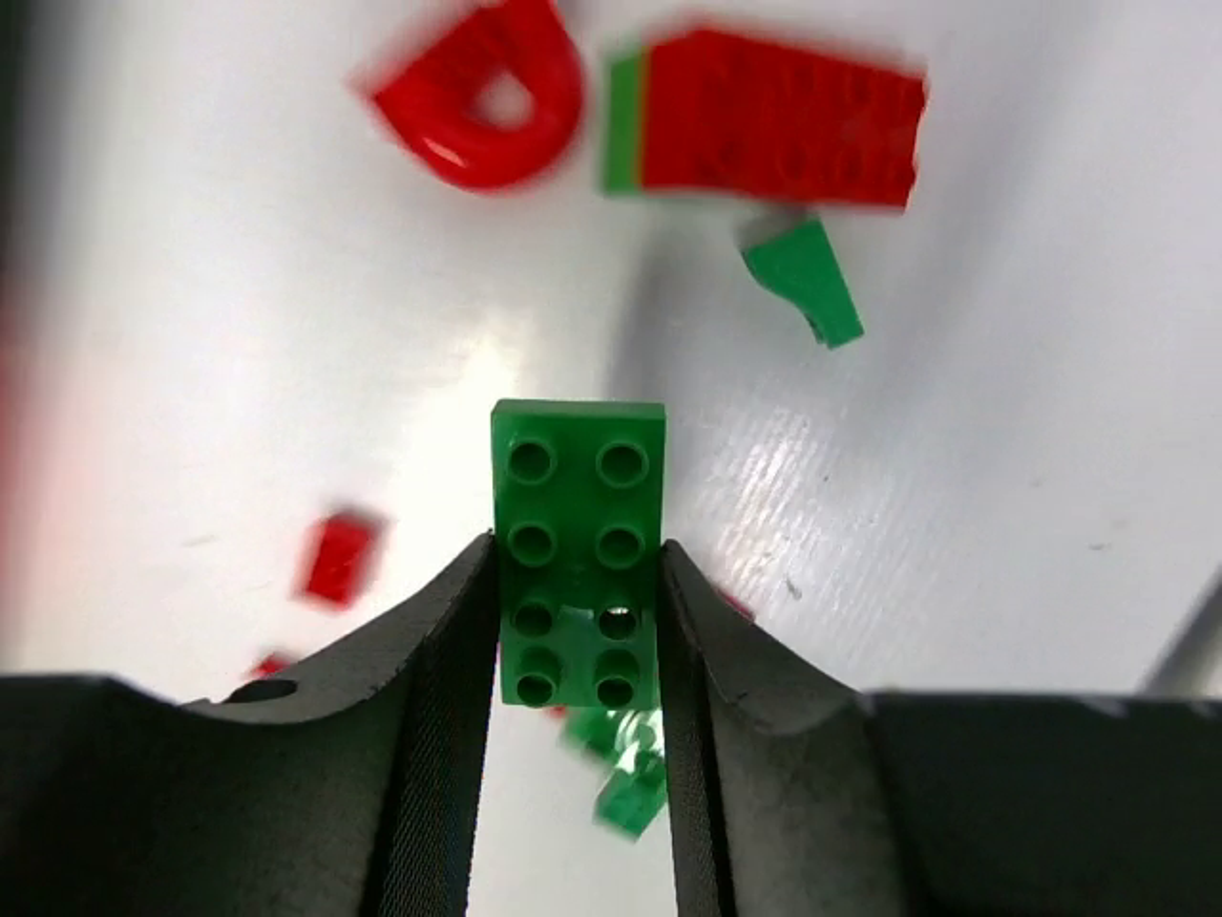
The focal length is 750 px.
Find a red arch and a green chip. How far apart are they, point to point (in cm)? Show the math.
Red arch: at (476, 98), depth ≈ 18.1 cm
Green chip: at (808, 279), depth ≈ 18.5 cm
Difference in the image plane ≈ 9.2 cm
Depth difference = 18.5 − 18.1 = 0.4 cm
Total distance = √(difference in the image plane² + depth difference²) = √(9.2² + 0.4²) = 9.2 cm
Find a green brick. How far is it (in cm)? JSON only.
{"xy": [579, 480], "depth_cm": 13.6}
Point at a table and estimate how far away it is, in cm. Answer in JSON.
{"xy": [993, 497], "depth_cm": 21.0}
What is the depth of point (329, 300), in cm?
20.8
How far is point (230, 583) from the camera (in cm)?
23.3
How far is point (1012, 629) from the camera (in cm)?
22.0
